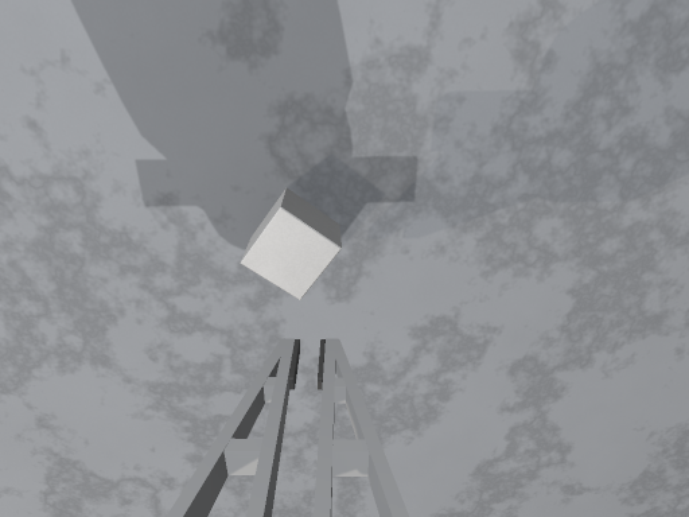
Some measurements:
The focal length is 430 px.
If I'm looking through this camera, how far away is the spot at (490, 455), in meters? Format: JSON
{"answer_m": 0.224}
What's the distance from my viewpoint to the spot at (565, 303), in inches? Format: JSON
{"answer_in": 7.4}
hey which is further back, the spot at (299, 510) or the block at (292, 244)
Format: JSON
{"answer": "spot at (299, 510)"}
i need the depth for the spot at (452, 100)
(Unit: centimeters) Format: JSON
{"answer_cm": 15.2}
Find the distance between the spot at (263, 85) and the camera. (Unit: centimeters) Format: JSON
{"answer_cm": 14.7}
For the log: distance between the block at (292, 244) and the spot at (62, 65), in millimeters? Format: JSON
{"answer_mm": 95}
